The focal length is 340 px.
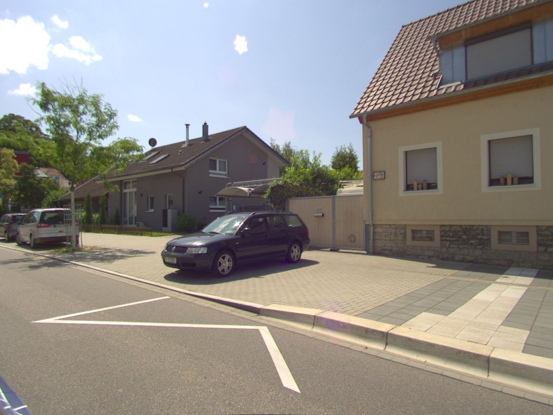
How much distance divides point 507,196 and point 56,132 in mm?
15103

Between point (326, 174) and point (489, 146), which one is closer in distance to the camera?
point (489, 146)

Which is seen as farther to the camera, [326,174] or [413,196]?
[326,174]

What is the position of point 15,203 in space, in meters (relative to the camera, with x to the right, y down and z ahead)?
(-35.73, -0.50, 46.12)

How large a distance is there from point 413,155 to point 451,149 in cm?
113

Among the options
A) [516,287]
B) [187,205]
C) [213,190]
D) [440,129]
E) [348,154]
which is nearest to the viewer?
[516,287]

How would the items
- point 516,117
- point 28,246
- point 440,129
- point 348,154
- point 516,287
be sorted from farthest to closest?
point 348,154, point 28,246, point 440,129, point 516,117, point 516,287

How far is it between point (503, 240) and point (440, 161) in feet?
9.00

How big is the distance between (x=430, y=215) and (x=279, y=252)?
16.4 ft

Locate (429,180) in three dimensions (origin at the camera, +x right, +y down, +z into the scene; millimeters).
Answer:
(4850, -842, 11119)

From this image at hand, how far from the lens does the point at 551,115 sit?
29.6 ft

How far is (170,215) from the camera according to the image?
24.0 meters

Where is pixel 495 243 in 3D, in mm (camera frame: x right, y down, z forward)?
(6103, 984, 9827)

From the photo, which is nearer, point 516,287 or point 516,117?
point 516,287

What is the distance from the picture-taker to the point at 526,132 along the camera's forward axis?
937 centimetres

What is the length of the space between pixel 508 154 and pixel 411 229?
10.9ft

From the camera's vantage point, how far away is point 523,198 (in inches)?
369

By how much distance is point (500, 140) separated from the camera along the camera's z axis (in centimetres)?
973

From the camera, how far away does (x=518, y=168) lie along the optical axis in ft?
31.7

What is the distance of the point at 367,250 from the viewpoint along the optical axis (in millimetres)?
12307

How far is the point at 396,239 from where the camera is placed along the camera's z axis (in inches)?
455

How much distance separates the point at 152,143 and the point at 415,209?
101 feet

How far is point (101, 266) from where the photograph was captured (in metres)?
10.6
